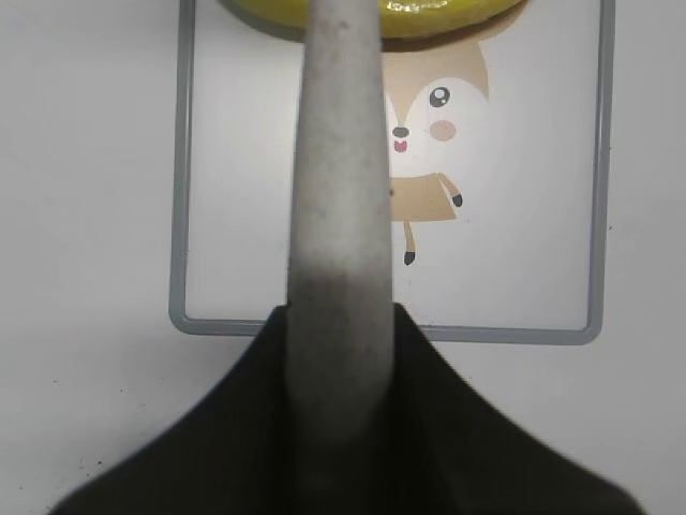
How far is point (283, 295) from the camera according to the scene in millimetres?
271

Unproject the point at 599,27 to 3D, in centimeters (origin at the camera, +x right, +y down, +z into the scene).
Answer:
(13.1, -10.8, 27.2)

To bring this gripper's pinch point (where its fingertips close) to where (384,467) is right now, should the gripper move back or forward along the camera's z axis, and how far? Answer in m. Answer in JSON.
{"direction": "back", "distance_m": 0.038}

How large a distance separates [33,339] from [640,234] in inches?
12.55

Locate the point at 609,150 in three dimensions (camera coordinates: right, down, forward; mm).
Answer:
(137, -45, 274)

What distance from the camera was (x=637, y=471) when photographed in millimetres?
282

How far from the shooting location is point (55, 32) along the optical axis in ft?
0.881

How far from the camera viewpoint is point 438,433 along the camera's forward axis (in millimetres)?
71

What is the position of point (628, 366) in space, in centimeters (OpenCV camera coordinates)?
(15.0, 6.8, 28.1)

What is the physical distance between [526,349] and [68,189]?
252 millimetres

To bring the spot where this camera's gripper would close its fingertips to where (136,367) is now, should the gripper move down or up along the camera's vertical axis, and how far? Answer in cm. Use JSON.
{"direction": "down", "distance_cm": 4.1}

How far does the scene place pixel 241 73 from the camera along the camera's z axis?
0.269 m

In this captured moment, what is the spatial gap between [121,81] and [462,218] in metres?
0.188

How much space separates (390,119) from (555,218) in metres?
0.099

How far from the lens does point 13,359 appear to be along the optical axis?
271 millimetres

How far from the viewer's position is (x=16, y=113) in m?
0.269

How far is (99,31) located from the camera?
269 millimetres

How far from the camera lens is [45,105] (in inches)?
10.59

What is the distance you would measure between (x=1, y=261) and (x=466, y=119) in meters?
0.248

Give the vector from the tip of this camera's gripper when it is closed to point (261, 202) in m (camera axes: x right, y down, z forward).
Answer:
(-0.042, -0.044, 0.149)

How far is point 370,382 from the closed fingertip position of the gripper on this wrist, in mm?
41

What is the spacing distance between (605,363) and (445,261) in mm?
101
